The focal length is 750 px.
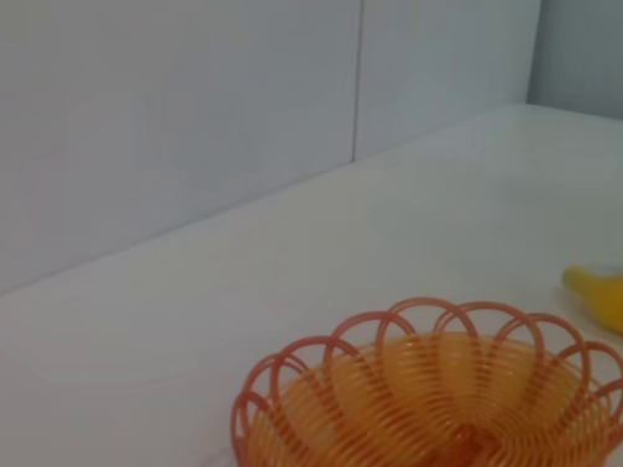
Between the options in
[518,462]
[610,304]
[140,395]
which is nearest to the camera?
[518,462]

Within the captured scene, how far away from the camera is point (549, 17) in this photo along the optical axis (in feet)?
3.04

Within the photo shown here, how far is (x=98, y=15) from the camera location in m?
0.45

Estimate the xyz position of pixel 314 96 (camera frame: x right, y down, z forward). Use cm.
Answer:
(0.3, -11.4, 63.1)

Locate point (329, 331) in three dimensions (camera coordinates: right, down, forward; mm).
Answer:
(10, 56, 428)

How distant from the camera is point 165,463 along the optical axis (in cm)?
32.4

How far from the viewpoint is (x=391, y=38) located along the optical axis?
0.69 metres

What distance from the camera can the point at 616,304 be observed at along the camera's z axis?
430 mm

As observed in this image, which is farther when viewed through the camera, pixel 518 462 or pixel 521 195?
pixel 521 195

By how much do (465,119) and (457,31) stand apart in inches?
4.28

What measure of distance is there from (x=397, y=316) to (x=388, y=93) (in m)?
0.40

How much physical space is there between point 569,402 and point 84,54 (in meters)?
0.32

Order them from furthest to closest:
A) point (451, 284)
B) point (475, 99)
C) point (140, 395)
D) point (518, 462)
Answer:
point (475, 99)
point (451, 284)
point (140, 395)
point (518, 462)

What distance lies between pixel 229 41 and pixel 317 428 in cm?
31.4

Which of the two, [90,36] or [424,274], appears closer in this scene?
[90,36]

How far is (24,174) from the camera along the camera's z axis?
0.44 m

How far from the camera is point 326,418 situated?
322 millimetres

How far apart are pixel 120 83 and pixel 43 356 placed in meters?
0.18

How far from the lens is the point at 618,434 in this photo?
11.25 inches

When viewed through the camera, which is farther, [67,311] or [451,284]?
[451,284]

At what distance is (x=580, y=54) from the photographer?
3.010 ft

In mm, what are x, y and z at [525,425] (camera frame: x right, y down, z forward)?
(93, 84, 334)

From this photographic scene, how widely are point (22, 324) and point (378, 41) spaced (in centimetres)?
40.7
